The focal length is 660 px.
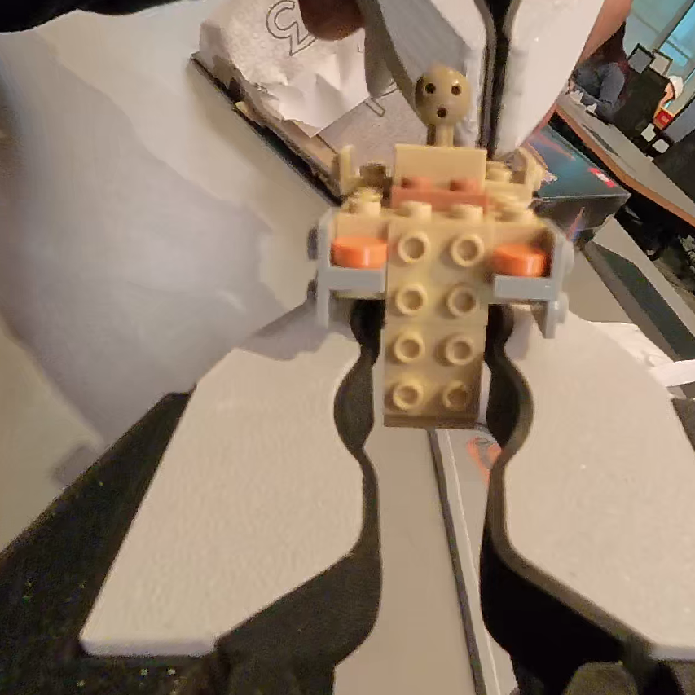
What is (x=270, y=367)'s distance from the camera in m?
0.10

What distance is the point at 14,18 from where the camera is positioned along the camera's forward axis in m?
0.32

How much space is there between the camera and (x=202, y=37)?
49.5 centimetres

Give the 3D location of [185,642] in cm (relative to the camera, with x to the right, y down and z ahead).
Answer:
(-1.4, 2.8, 6.6)

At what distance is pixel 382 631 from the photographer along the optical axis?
0.709 ft

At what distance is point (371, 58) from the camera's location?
16.4cm

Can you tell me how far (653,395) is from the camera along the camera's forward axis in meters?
0.09

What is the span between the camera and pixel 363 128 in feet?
1.58

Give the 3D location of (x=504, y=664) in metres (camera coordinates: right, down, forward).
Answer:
(0.057, 0.110, 0.225)

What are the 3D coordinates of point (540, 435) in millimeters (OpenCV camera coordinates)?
(27, 12, 86)

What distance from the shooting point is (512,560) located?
70mm

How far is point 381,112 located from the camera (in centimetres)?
47.3
